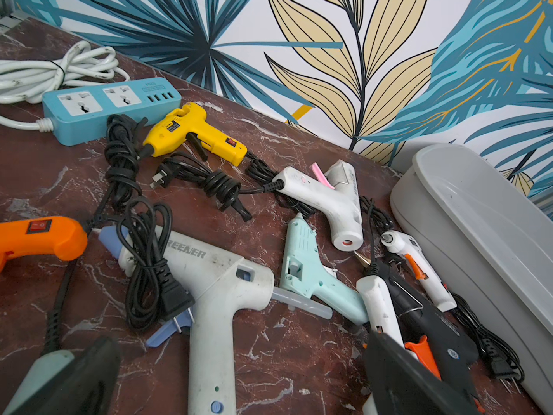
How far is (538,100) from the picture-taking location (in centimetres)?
56.3

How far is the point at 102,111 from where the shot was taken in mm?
267

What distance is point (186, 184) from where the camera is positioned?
0.312 m

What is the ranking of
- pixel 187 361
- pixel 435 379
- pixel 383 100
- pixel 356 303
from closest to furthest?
pixel 435 379
pixel 187 361
pixel 356 303
pixel 383 100

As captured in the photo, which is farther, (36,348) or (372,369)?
(36,348)

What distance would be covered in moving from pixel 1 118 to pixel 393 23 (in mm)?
537

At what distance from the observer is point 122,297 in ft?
0.705

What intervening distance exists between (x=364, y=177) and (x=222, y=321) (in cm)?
40.3

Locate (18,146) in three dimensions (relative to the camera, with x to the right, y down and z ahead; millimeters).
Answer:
(-263, -58, 229)

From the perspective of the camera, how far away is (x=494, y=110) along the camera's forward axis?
0.572 metres

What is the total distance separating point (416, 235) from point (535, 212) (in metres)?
0.317

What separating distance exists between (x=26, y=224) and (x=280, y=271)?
0.806 feet

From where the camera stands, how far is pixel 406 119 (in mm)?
568

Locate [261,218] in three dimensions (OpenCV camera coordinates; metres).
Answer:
(-0.023, 0.013, 0.345)

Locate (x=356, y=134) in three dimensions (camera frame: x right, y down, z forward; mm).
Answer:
(165, -148, 583)

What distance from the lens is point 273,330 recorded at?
0.271 meters

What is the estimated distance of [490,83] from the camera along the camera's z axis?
0.528 metres

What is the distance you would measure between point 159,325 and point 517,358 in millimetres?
449

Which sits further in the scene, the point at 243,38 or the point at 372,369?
the point at 243,38

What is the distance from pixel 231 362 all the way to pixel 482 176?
661 millimetres

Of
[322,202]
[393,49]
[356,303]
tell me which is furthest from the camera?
[393,49]

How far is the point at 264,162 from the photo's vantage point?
0.376m

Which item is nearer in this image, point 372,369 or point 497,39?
point 372,369
